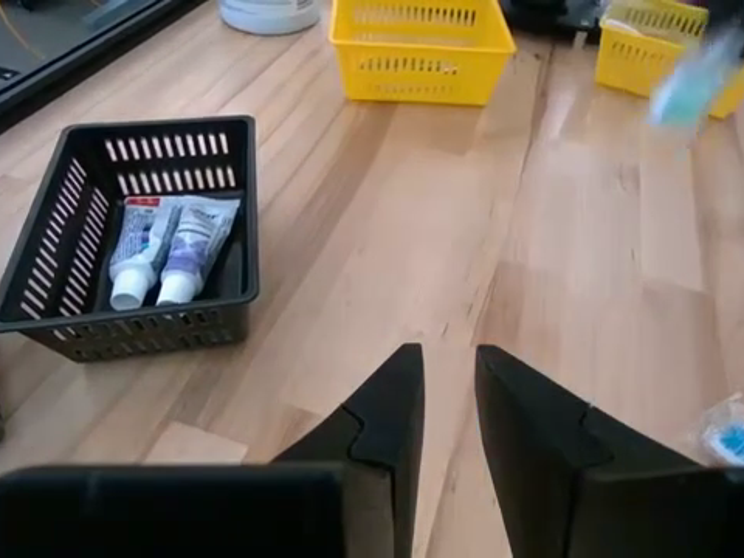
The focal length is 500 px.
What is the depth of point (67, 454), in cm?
22.8
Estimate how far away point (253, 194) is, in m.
0.273
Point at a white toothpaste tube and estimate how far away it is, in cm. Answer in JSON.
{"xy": [206, 214], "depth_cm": 31.7}
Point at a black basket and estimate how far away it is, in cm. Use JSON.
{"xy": [172, 157], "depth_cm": 32.6}
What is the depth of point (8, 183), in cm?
34.5
